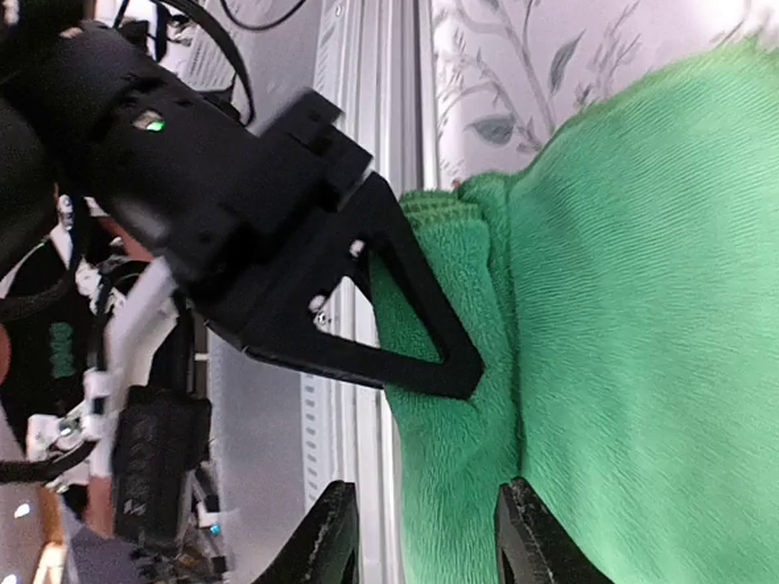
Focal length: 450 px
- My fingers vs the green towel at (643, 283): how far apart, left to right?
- Right 0.068 m.
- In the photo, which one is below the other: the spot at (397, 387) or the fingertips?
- The fingertips.
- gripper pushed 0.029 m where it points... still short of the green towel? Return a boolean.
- True
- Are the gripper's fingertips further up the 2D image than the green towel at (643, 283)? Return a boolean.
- False.
